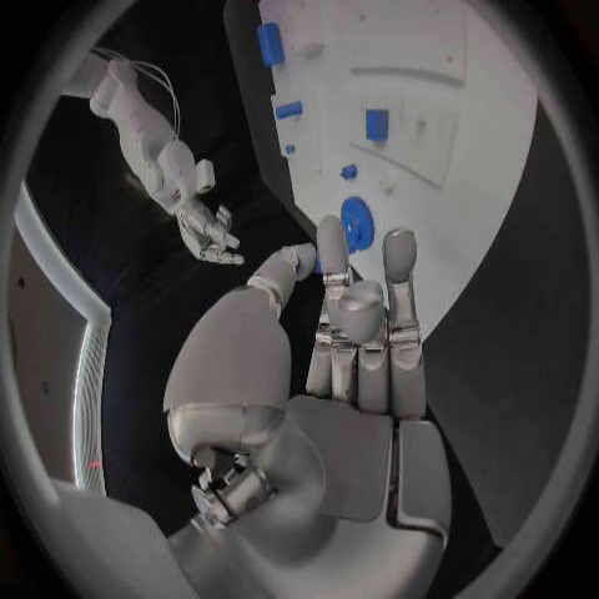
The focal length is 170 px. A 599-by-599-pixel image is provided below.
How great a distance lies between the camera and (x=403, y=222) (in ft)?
0.479

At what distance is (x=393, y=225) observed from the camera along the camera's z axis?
160mm
